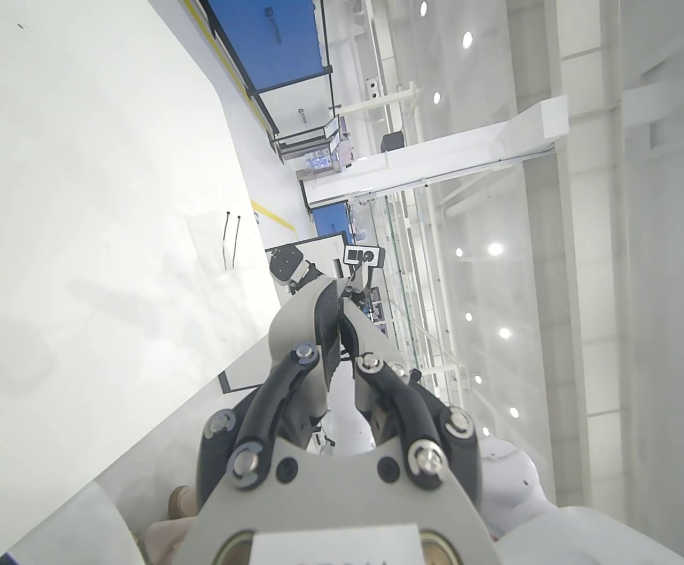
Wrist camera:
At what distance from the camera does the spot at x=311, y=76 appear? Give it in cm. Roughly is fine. Somewhere near 217 cm.
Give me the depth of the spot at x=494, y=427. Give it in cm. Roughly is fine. 396 cm, roughly.
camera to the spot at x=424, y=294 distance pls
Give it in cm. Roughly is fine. It's about 443 cm away.
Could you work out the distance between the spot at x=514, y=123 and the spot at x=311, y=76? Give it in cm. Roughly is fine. Roughly 224 cm in a straight line.
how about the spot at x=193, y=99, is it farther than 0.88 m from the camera No
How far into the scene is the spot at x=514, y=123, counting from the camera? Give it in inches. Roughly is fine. Somewhere near 103 in.
